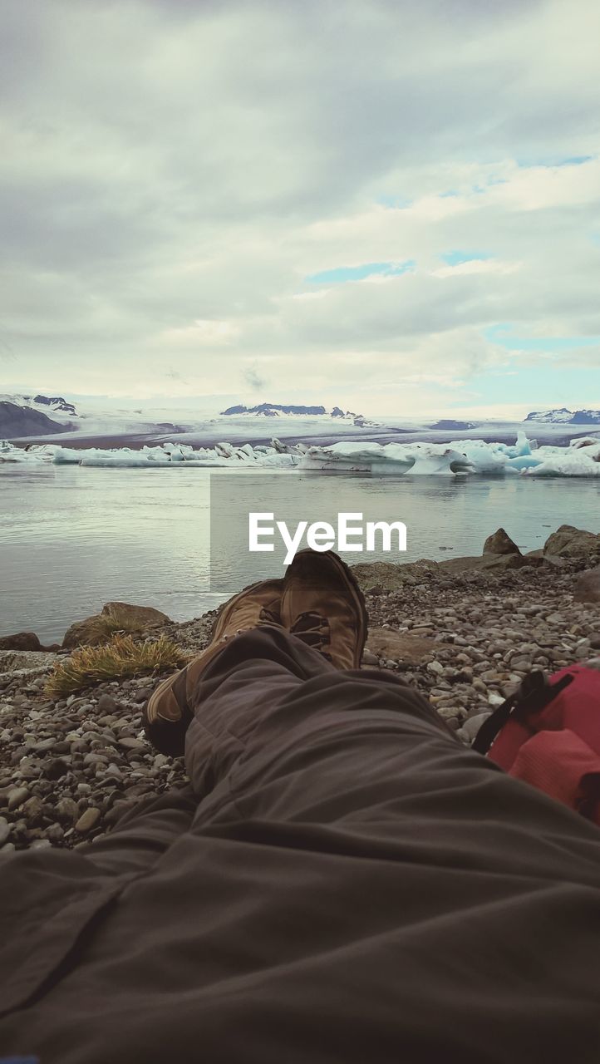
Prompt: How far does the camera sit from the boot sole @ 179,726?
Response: The camera is 116.4 centimeters from the boot sole @ 179,726.

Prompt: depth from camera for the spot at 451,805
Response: Roughly 70.1 centimeters from the viewpoint.

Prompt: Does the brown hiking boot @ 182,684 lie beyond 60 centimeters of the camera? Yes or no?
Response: Yes.

